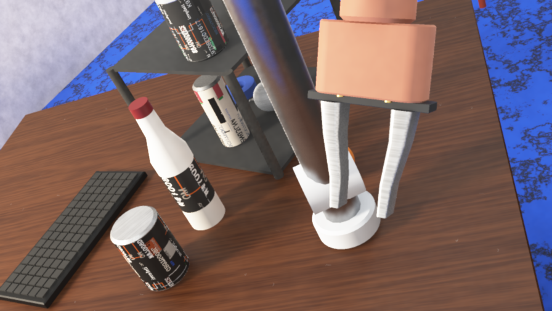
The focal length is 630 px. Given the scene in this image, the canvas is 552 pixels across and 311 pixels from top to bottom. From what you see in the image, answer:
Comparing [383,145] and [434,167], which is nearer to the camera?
[434,167]

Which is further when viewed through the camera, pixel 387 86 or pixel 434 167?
pixel 434 167

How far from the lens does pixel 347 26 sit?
1.356ft

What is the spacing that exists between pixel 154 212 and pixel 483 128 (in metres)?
0.49

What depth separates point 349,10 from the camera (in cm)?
40.5

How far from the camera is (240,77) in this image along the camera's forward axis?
4.227 ft

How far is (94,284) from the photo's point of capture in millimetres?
1000

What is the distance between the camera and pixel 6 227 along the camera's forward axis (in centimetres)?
123.8

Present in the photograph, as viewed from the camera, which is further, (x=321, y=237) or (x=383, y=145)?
(x=383, y=145)

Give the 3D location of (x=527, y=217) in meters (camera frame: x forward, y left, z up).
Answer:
(1.707, -0.675, -0.166)

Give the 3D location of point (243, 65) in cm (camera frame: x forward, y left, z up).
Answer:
(135.2, 7.0, 19.2)

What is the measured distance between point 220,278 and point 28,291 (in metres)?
0.34

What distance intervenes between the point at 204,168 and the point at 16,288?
0.37 metres

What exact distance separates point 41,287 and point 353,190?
21.58 inches

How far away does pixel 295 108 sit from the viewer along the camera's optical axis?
0.70 meters

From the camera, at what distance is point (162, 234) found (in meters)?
0.89

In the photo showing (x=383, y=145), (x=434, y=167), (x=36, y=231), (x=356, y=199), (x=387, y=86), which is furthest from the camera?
(x=36, y=231)

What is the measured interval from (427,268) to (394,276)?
4.1cm

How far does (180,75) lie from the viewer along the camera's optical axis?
146.4cm

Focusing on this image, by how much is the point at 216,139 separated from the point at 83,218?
276mm

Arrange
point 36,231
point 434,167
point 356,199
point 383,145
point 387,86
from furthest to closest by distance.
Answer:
point 36,231
point 383,145
point 434,167
point 356,199
point 387,86

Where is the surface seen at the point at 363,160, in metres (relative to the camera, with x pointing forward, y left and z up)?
(0.981, -0.136, -0.008)

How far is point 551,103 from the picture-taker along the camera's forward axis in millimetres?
2009
